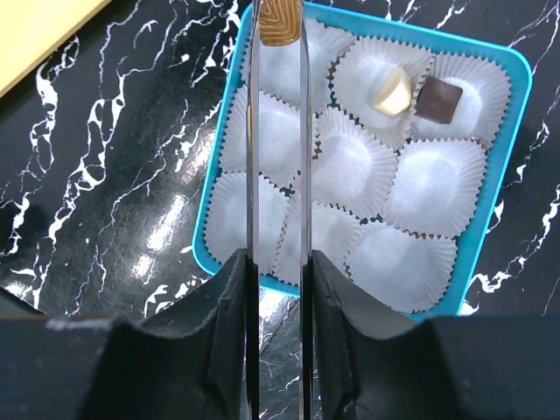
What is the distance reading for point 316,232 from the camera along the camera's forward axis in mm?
259

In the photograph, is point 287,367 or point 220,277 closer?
point 220,277

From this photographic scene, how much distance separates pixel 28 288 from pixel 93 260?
6.8 cm

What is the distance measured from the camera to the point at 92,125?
0.283 metres

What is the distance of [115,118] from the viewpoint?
0.281m

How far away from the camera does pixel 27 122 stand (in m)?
0.287

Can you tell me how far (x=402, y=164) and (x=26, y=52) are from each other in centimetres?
31.2

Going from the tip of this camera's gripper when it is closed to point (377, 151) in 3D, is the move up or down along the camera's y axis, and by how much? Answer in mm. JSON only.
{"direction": "up", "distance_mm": 63}

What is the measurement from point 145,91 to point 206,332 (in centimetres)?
26.4

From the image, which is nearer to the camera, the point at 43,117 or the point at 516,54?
the point at 516,54

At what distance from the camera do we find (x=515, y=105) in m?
0.216

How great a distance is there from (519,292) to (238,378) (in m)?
0.268

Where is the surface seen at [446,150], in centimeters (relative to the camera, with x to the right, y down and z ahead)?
(11.5, -4.5, 24.0)

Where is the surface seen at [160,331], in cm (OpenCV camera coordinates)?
(-2.4, 2.3, 6.6)

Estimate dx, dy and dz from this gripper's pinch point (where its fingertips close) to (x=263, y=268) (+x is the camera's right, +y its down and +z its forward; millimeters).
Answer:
(-13, 22, 109)

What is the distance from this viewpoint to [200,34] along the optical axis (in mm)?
269

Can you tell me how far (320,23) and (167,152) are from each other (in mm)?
153

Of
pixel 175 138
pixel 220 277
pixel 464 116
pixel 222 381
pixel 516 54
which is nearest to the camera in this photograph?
pixel 222 381

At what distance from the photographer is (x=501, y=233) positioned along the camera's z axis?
269mm

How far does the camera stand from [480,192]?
234 millimetres

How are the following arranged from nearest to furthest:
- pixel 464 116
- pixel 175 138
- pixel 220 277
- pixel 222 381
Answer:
pixel 222 381, pixel 220 277, pixel 464 116, pixel 175 138

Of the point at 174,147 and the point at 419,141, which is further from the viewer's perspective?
the point at 174,147

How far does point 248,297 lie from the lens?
0.126m

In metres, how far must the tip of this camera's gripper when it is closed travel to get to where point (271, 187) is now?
0.107

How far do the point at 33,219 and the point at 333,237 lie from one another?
0.850ft

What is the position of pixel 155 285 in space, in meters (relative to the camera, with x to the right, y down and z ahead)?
(-0.111, 0.062, 0.295)

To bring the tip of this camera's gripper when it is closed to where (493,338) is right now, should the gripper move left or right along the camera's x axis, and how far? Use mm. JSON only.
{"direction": "right", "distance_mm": 22}
